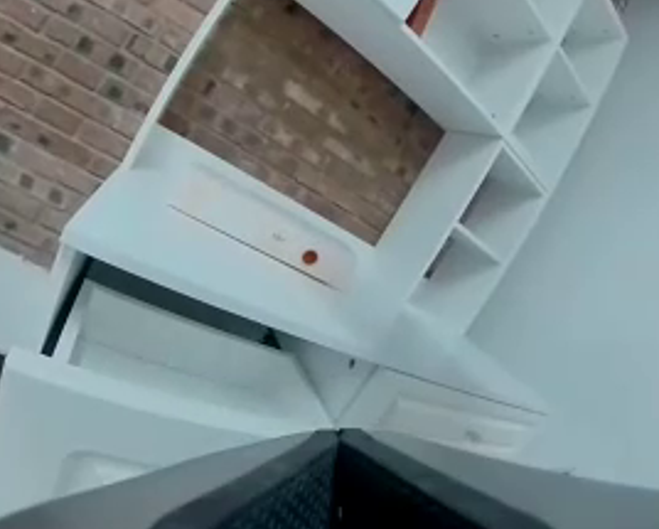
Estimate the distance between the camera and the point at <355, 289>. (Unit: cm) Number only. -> 76.9
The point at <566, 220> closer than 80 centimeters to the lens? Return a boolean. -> False
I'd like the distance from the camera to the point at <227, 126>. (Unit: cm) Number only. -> 90.9
